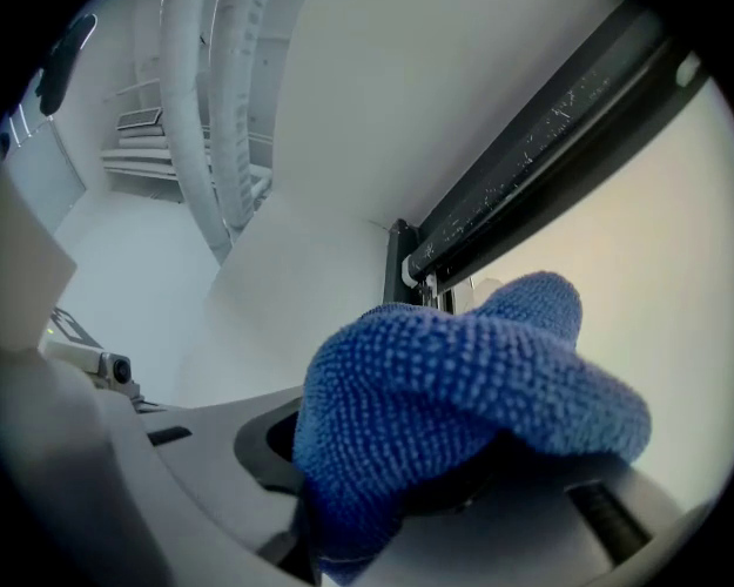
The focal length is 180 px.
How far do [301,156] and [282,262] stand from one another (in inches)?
6.85

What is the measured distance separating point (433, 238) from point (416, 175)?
0.409 feet

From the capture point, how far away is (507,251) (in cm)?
14.3

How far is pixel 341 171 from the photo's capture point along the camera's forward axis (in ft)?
0.846

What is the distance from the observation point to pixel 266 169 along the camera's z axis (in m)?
1.149

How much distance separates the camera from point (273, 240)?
0.259 metres

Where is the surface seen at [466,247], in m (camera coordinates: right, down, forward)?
(0.110, -0.051, 0.179)

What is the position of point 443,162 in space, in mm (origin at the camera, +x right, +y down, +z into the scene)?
(114, -197, 220)

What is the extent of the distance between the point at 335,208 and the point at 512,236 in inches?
11.79

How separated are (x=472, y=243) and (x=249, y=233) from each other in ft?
1.030

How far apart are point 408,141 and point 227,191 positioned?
60.7cm

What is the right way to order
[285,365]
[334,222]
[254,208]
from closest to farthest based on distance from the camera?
[285,365] → [334,222] → [254,208]

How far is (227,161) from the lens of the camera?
37.5 centimetres

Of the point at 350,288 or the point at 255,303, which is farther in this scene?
the point at 350,288

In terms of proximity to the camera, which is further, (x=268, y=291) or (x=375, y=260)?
(x=375, y=260)

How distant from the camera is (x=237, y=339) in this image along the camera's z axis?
18.9 cm

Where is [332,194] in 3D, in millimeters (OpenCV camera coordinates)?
(-63, -182, 299)

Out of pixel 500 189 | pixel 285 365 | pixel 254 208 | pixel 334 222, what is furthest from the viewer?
pixel 254 208

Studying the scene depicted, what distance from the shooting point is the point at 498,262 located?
21.8 centimetres

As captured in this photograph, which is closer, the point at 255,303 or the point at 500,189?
the point at 500,189

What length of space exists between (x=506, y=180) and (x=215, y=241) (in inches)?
45.83

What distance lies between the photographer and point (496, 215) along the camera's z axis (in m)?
0.137

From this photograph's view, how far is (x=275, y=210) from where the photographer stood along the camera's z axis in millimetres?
280
